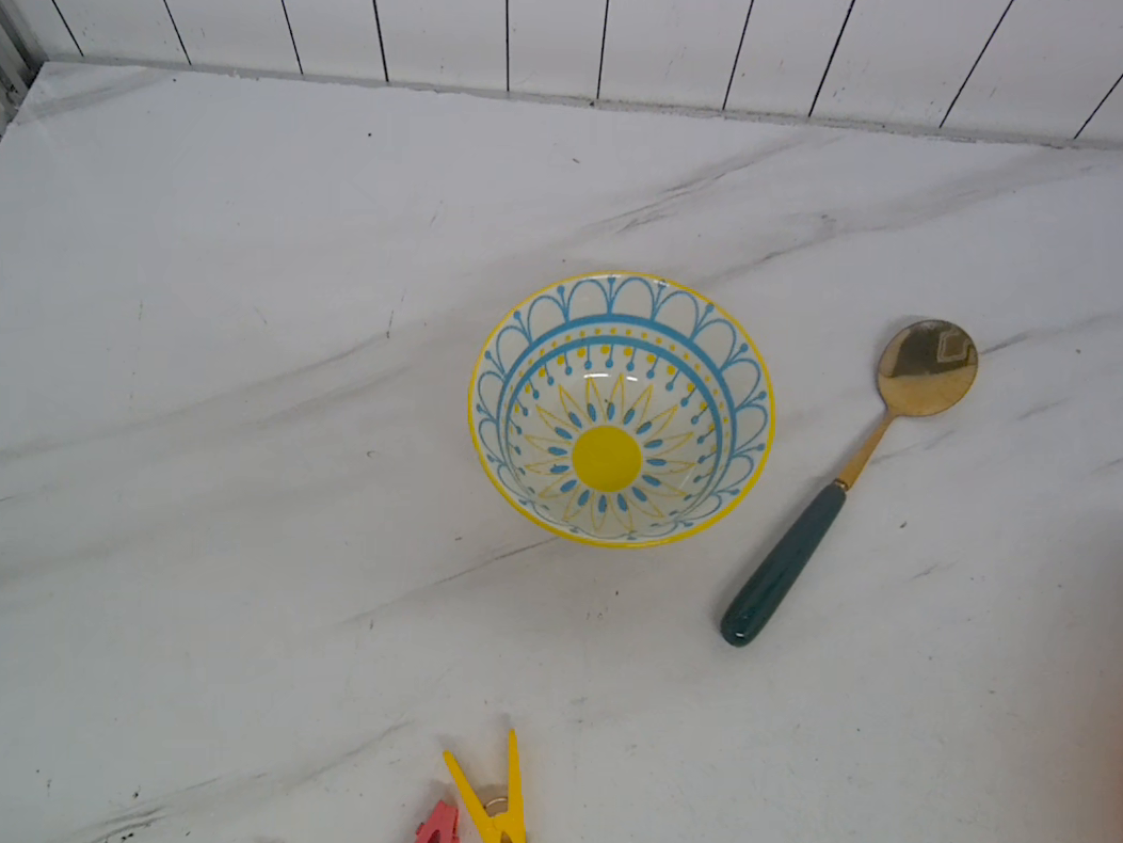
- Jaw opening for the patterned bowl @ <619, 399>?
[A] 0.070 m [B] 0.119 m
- B
